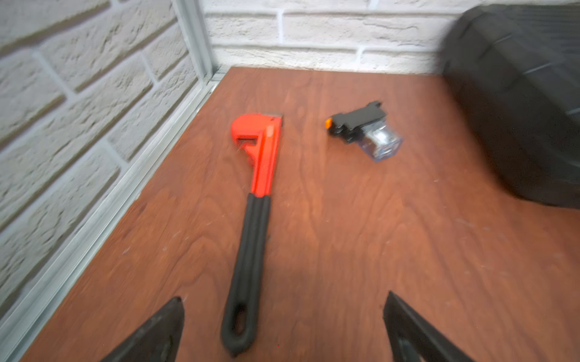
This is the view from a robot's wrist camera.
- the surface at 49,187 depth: 188 mm
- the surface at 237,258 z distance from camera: 162 mm
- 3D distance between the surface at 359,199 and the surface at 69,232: 294 mm
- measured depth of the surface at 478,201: 195 mm
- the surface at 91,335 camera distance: 156 mm
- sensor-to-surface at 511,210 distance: 187 mm
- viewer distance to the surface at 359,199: 205 mm
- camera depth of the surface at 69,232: 204 mm
